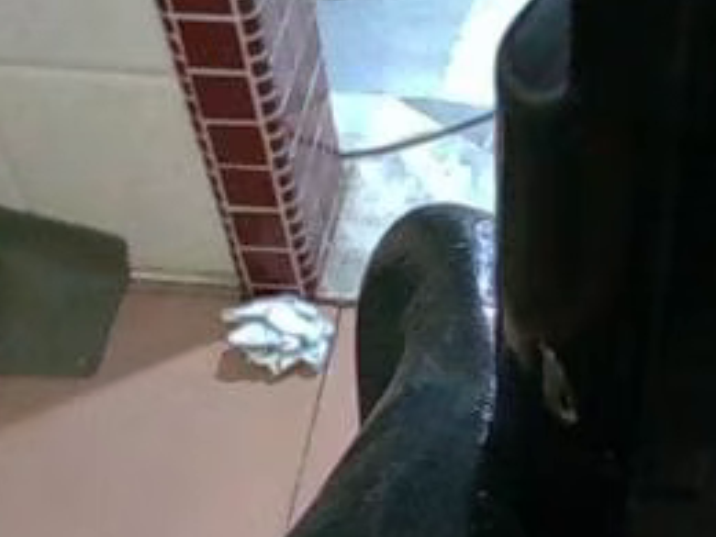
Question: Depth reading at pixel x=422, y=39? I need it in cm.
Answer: 132.4 centimetres.

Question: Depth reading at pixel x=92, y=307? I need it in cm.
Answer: 107.2 centimetres.

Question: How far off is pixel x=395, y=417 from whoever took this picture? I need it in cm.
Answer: 7.3 centimetres.

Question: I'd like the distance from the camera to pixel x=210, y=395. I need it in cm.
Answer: 101.4 centimetres.

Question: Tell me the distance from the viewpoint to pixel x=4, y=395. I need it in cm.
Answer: 104.2 centimetres.

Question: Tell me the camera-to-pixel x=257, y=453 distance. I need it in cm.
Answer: 97.1 centimetres.

